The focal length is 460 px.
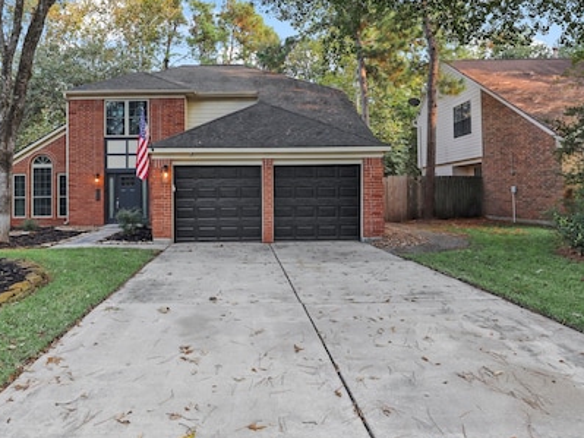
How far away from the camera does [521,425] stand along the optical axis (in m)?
2.81

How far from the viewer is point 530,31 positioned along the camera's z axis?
12333mm

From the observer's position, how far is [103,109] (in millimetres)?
16392

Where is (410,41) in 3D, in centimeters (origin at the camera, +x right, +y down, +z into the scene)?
(475, -728, 1976)

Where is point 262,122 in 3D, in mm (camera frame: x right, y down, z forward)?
(-879, -2745, 13125)

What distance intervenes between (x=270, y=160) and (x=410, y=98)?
17968mm

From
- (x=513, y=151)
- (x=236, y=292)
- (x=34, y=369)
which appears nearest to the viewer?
(x=34, y=369)

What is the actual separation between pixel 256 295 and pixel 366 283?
1771mm

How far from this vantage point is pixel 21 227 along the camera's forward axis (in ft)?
49.6

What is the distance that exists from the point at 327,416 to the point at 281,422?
284mm

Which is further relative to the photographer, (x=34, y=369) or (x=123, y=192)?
(x=123, y=192)

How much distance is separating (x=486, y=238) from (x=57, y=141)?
15.2 m

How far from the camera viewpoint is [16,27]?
431 inches

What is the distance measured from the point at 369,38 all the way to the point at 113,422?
69.5ft

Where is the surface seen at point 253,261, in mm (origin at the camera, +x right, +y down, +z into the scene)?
(-765, 816, 8896)

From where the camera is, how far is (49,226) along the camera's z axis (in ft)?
54.6

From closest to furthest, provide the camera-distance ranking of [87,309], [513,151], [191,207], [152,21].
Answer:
1. [87,309]
2. [191,207]
3. [513,151]
4. [152,21]

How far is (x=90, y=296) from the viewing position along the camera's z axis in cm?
555

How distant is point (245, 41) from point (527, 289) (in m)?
27.8

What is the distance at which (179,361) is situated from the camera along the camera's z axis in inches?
142

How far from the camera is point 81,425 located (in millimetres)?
2555

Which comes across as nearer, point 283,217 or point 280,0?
point 283,217
